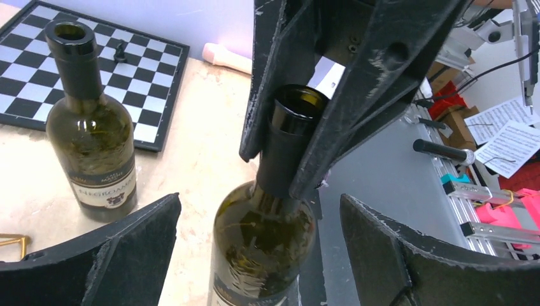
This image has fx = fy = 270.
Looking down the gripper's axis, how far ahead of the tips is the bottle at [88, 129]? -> 10.4 cm
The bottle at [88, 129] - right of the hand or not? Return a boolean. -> false
